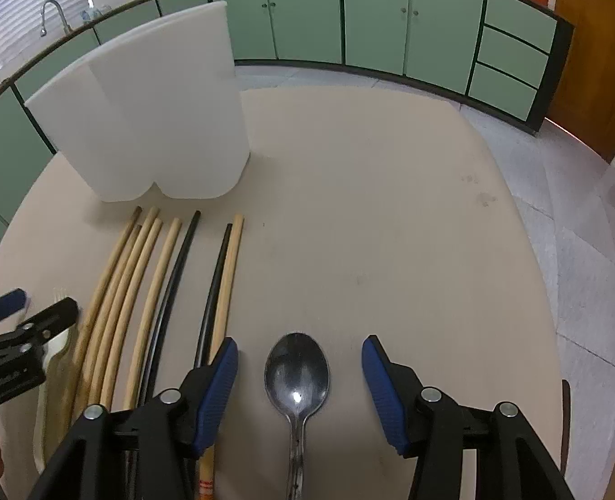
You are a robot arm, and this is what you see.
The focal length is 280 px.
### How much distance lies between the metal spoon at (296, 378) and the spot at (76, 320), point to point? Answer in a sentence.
The distance separating the metal spoon at (296, 378) and the spot at (76, 320) is roughly 154 mm.

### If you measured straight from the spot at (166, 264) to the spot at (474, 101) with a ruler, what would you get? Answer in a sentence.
The 3D distance between the spot at (166, 264) and the spot at (474, 101) comes to 1682 mm.

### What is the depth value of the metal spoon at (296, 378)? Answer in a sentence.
The estimated depth of the metal spoon at (296, 378) from the camera is 107 mm.

